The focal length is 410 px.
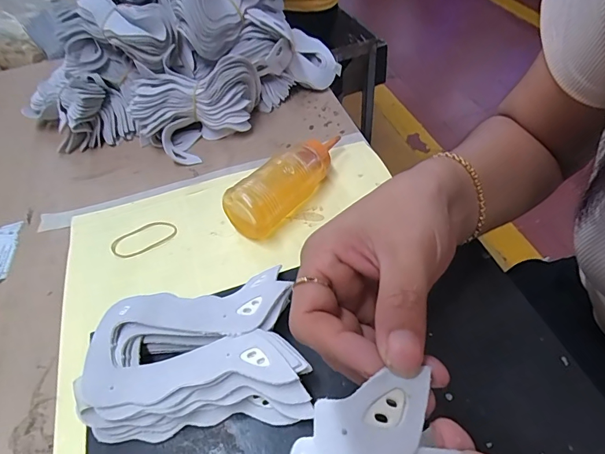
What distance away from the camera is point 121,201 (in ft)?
1.385

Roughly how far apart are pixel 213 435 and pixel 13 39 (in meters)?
0.723

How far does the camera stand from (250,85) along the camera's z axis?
1.517 ft

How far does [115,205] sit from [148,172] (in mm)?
51

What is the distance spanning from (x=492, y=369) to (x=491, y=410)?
27mm

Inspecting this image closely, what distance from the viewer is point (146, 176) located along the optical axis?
441 mm

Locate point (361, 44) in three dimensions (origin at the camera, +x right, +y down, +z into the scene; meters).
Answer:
(0.167, -0.514, 1.158)

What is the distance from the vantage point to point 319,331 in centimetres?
16.9

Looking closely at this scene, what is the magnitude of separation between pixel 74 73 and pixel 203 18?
16.8cm

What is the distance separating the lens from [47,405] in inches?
11.45

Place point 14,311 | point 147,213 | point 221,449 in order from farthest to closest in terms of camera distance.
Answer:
1. point 147,213
2. point 14,311
3. point 221,449

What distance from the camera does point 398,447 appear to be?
0.449 feet

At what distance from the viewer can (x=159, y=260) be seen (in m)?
0.365

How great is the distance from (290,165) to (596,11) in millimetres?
237

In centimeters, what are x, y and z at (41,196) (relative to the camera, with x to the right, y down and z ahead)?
(-26.9, -3.1, 42.4)

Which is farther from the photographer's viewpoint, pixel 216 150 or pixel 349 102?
pixel 349 102

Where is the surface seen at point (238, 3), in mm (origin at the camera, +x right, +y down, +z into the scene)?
(-70, -243, 449)

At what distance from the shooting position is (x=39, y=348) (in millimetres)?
319

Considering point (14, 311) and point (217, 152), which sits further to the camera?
point (217, 152)

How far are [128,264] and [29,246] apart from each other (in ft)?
0.344

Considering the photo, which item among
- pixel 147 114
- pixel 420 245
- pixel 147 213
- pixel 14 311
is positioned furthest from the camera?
pixel 147 114

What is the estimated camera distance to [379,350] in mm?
162

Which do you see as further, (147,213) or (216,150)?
(216,150)
